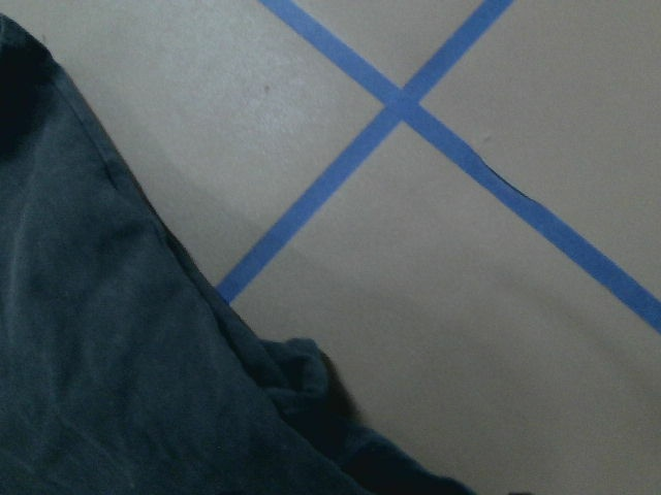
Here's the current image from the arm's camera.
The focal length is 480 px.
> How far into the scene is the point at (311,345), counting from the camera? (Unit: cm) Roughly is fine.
about 19 cm
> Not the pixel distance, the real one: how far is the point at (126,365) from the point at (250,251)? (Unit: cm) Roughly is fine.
about 7 cm
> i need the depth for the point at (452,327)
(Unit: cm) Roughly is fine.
about 19 cm
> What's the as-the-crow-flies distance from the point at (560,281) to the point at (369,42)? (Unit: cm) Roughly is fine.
about 13 cm
